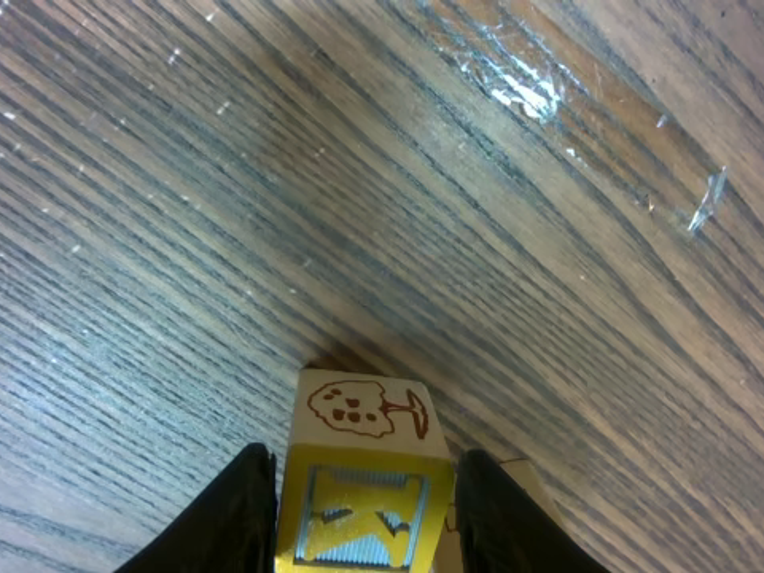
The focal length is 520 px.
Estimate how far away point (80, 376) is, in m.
0.115
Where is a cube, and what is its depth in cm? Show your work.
Location: (368, 492)
Endpoints: (285, 469), (452, 485)
Apparent size = sqrt((452 - 285)^2 + (485 - 469)^2) = 168 px
Physical size: about 2.9 cm
Depth = focal length * physical size / apparent size = 520 * 2.9 / 168 = 9.0 cm
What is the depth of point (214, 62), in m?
0.100
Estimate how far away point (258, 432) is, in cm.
12.2
